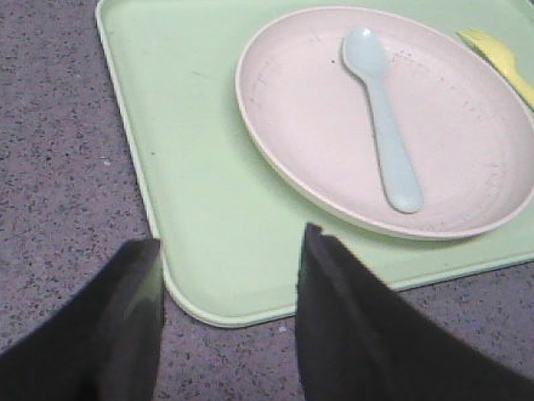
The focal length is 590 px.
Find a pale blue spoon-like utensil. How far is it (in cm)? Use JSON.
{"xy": [365, 60], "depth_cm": 43.6}
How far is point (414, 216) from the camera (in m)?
0.354
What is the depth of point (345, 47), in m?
0.442
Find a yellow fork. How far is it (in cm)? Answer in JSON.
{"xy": [492, 49], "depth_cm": 48.2}
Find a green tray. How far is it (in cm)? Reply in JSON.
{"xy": [227, 219], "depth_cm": 33.5}
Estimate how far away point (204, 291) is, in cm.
30.3
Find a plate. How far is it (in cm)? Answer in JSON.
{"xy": [473, 145], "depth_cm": 40.4}
